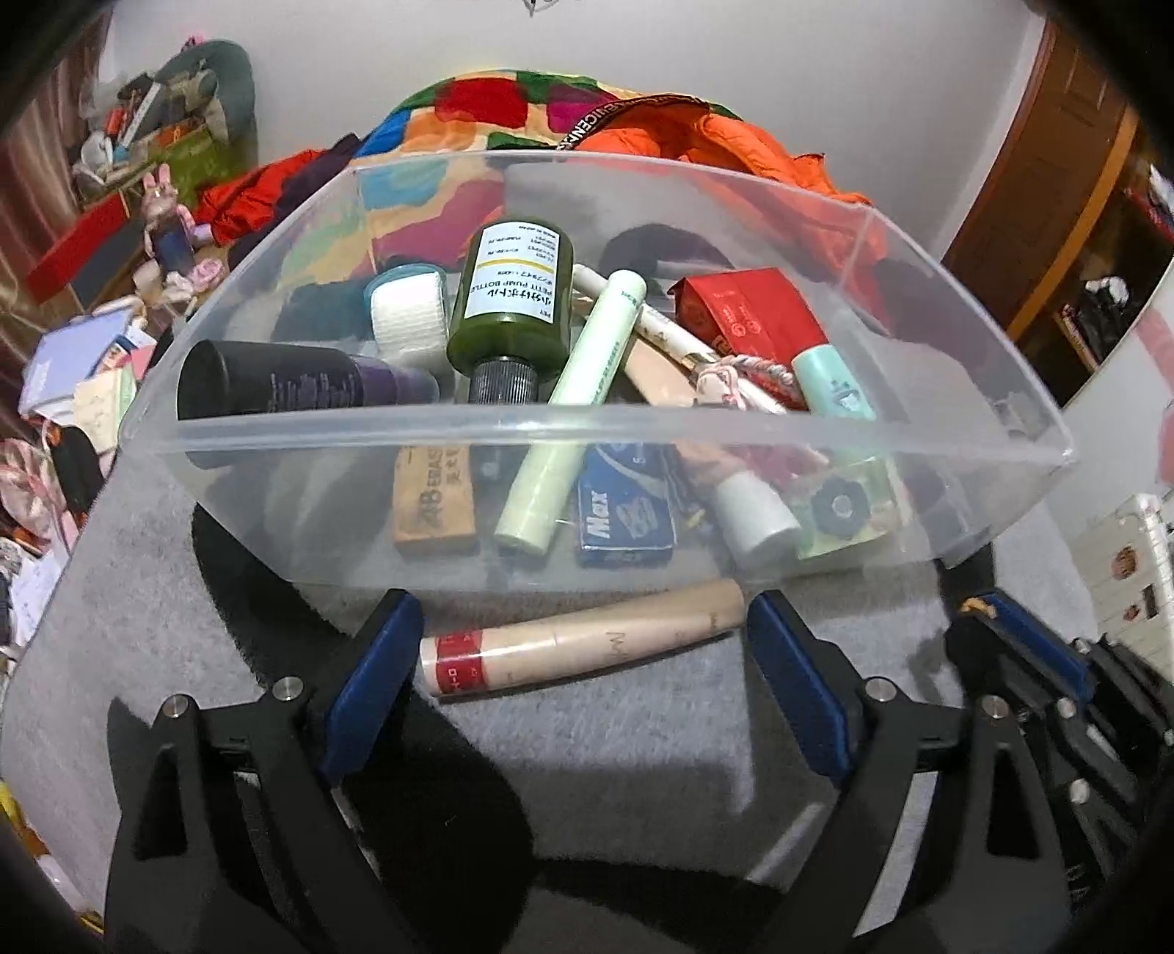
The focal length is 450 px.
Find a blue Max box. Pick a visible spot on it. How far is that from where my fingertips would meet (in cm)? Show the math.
Where the fingertips would meet: at (586, 591), depth ≈ 13.1 cm
Blue Max box: at (625, 511), depth ≈ 8.2 cm
Forward = object depth - fingertip depth = 8.2 - 13.1 = -4.9 cm
Right of the fingertips ≈ 0.7 cm
Down from the fingertips ≈ -2.8 cm
Straight-line distance = sqrt(forward^2 + right^2 + down^2) = sqrt((-4.9)^2 + 0.7^2 + (-2.8)^2) = 5.7 cm
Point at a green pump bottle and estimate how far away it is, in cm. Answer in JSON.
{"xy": [511, 316], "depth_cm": 12.9}
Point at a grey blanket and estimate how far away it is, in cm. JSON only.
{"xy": [666, 773], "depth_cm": 9.5}
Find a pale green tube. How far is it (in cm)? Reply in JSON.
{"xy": [548, 472], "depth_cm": 7.0}
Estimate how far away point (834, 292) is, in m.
0.206
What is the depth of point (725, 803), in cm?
9.0
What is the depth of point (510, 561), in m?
0.098
